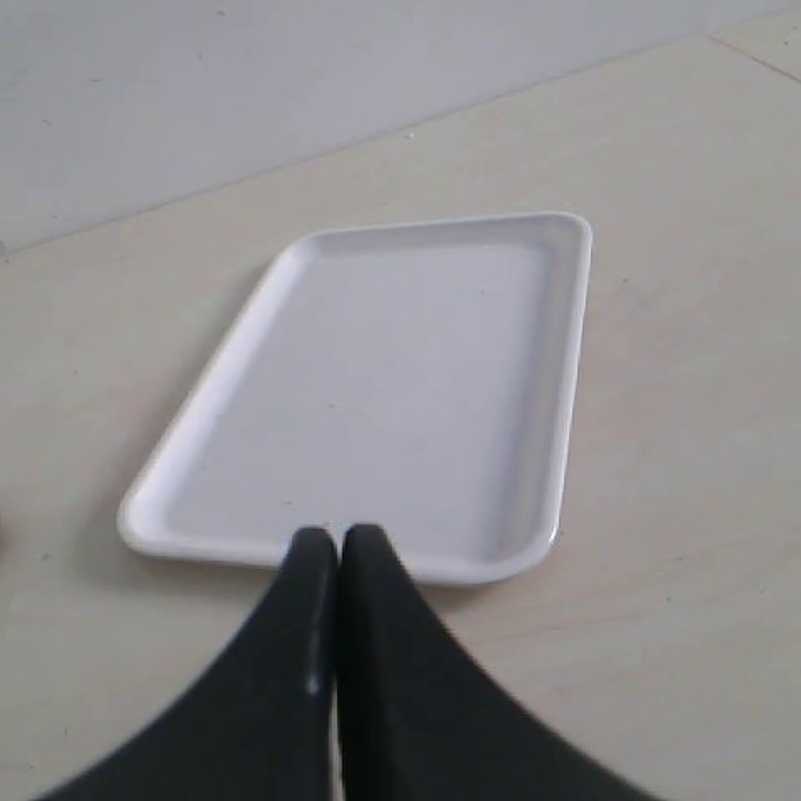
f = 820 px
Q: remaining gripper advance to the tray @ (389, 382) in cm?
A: 28.3 centimeters
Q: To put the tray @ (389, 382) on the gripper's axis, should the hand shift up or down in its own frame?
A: down
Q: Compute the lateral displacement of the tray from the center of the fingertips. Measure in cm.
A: 2.7 centimeters right
